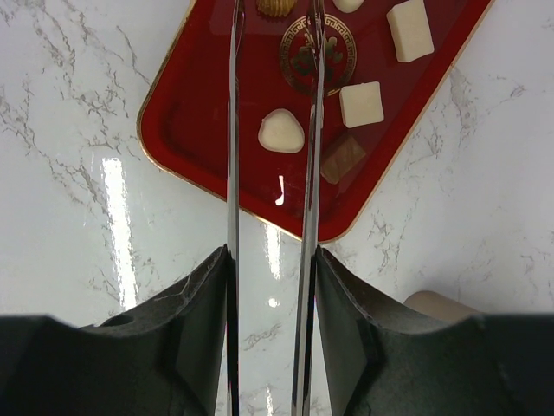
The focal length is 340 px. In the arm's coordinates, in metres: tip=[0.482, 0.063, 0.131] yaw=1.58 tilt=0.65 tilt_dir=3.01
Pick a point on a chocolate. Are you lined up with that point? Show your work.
Chocolate: at (343, 159)
Where the gripper would land, going straight down: (257, 208)
Error right in the image ≈ 0.062 m
Error up in the image ≈ 0.034 m
Image right, in the arm's axes = (cos(yaw), sin(yaw)) = (cos(1.58), sin(1.58)) = (-0.009, 1.000)
Image up, in the arm's axes = (-sin(yaw), cos(yaw)) = (-1.000, -0.009)
Move = error right · image right + error up · image up = 0.062 · (-0.009, 1.000) + 0.034 · (-1.000, -0.009) = (-0.035, 0.062) m
Target = tip + move = (0.482, 0.063) + (-0.035, 0.062) = (0.447, 0.125) m
Distance to move = √((-0.035)² + 0.062²) = 0.071 m
Lined up (within 0.02 m)? 0.071 ≥ 0.02, so no
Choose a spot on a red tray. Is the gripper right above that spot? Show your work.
Red tray: at (199, 139)
Where the gripper would land, going straight down: (257, 208)
Error right in the image ≈ -0.040 m
Error up in the image ≈ 0.049 m
Image right, in the arm's axes = (cos(yaw), sin(yaw)) = (cos(1.58), sin(1.58)) = (-0.009, 1.000)
Image up, in the arm's axes = (-sin(yaw), cos(yaw)) = (-1.000, -0.009)
Move = error right · image right + error up · image up = -0.040 · (-0.009, 1.000) + 0.049 · (-1.000, -0.009) = (-0.049, -0.040) m
Target = tip + move = (0.482, 0.063) + (-0.049, -0.040) = (0.433, 0.023) m
Distance to move = √((-0.049)² + (-0.040)²) = 0.063 m
Lined up (within 0.02 m)? 0.063 ≥ 0.02, so no
